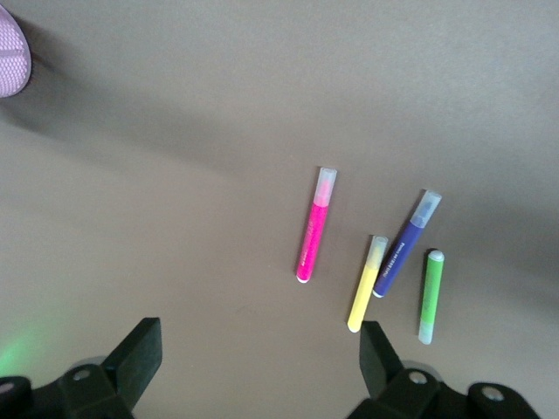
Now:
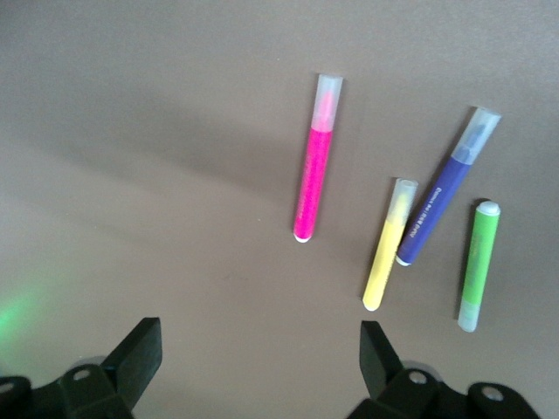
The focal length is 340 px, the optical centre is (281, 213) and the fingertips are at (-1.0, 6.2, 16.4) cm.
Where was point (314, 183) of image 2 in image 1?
[314, 241]
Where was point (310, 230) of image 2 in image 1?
[309, 274]
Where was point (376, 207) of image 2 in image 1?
[358, 256]
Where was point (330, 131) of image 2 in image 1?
[327, 205]
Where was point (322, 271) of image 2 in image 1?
[317, 303]
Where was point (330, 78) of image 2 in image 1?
[328, 171]
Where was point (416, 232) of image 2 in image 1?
[387, 273]
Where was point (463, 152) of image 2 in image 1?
[418, 219]
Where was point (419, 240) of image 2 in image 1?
[389, 278]
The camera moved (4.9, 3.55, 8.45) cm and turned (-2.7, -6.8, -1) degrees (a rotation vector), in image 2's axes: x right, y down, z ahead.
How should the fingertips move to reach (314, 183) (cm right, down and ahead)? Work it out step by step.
Match in image 1: (314, 241)
Lens distortion: small
With the camera's turn undone = (314, 241) rotated by (2.7, 6.8, 1) degrees = (355, 226)
Shift in y = 226 - 183 = 43 px
Pixels from centre = 226 - 213 = 13 px
Depth = (focal length · move down - pixels from centre · move ahead) / shift = (340 · 3.55 - 13 · 8.45) / 43 = (1207 - 109.85) / 43 = 1097.15 / 43 = 25.5 cm
Right of the camera = (x - centre x) · depth / focal length = (314 - 281) · 25.5 / 340 = 2.5 cm
Down from the camera = (y - centre y) · depth / focal length = (183 - 213) · 25.5 / 340 = -2.2 cm
From the fingertips = (right, down, depth) - fingertips = (2.5, -2.2, 25.5) - (-1.0, 6.2, 16.4) = (3.5, -8.4, 9.1) cm
If I closed now, would that point be between the fingertips? no
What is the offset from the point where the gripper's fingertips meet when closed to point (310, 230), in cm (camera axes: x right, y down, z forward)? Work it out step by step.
Match in image 1: (309, 274)
Lens distortion: small
With the camera's turn undone = (309, 274) rotated by (2.7, 6.8, 1) degrees = (349, 259)
Shift in x = 349 - 310 = 39 px
Pixels from centre = 349 - 281 = 68 px
Depth = (focal length · move right - pixels from centre · move ahead) / shift = (340 · 4.9 - 68 · 8.45) / 39 = (1666 - 574.6) / 39 = 1091.4 / 39 = 28.0 cm
Right of the camera = (x - centre x) · depth / focal length = (310 - 281) · 28.0 / 340 = 2.4 cm
Down from the camera = (y - centre y) · depth / focal length = (230 - 213) · 28.0 / 340 = 1.4 cm
From the fingertips = (right, down, depth) - fingertips = (2.4, 1.4, 28.0) - (-1.0, 6.2, 16.4) = (3.4, -4.8, 11.6) cm
If I closed now, would that point be between the fingertips? no
